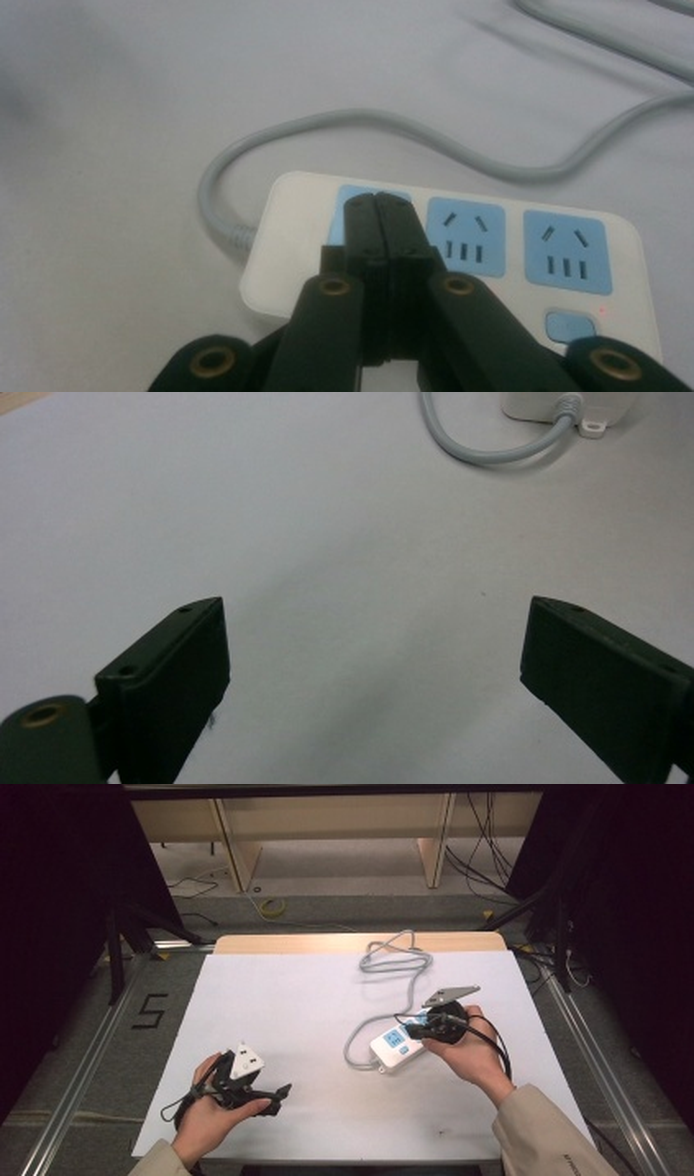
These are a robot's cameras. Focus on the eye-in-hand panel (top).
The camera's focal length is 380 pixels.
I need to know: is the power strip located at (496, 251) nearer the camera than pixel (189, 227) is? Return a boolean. true
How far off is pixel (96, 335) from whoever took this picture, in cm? 18.3 cm
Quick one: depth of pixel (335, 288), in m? 0.075 m
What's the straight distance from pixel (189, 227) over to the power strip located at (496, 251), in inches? 6.3 in
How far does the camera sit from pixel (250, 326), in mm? 181 mm
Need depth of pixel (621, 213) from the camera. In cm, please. 20.1 cm
